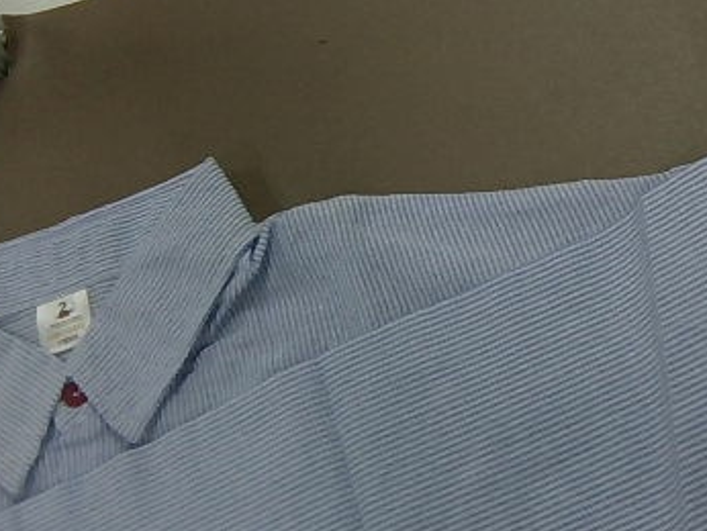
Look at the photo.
What depth would a depth sensor at the camera report for point x=291, y=239 (mm)?
Answer:
409 millimetres.
How far is point x=291, y=239 from point x=385, y=360 (mm)?
Answer:
69 millimetres.
Give me the depth of point x=313, y=178. Use mm.
Answer:
422 millimetres.
distance camera point x=577, y=131
Use mm.
Answer:
385 millimetres.
Let me know the depth of point x=174, y=235. Use mm.
Answer:
420 millimetres.
I'd like the distance from the camera to point x=233, y=235. Use mm.
Answer:
410 millimetres.
How far are point x=430, y=211 and point x=313, y=178 from each other (mm)?
Answer:
58 millimetres.
Distance of point x=385, y=360 from the lens (mm)?
Answer:
378 millimetres.
